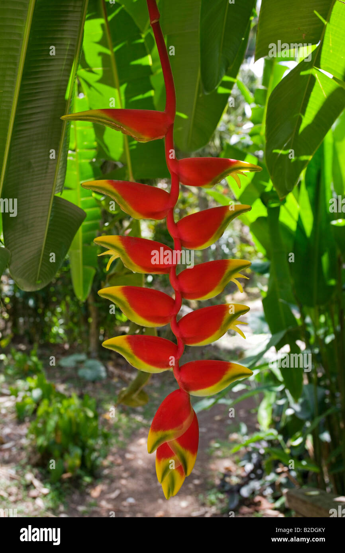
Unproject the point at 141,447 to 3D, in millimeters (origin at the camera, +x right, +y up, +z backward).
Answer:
(-182, -1007, -2521)

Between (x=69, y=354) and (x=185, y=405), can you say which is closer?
(x=185, y=405)

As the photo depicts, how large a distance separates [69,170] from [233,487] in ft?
5.98

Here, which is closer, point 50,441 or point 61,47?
point 61,47

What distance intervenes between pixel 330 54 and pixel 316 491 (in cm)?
125

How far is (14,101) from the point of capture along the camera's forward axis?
357mm

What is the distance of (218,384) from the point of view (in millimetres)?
250

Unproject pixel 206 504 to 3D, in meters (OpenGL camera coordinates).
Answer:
(0.16, -1.10, -2.07)

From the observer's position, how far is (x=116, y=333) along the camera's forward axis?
11.5 feet

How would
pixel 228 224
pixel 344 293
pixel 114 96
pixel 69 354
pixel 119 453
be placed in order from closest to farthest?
1. pixel 228 224
2. pixel 114 96
3. pixel 344 293
4. pixel 119 453
5. pixel 69 354

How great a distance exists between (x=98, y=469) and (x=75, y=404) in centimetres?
36

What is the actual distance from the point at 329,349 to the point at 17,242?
1342 mm

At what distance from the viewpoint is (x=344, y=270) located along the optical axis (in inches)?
51.8

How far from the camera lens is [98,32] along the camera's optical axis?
22.6 inches

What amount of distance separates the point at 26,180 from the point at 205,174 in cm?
23

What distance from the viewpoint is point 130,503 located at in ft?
6.84

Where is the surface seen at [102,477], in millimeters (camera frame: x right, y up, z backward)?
(-366, -1051, -2240)

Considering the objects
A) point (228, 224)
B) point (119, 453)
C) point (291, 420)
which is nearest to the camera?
point (228, 224)

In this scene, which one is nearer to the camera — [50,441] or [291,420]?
[291,420]

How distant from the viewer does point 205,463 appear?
2.41m

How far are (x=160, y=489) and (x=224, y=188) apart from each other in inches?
112

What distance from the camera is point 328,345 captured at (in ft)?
5.02

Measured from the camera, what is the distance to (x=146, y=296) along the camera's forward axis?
0.87 ft
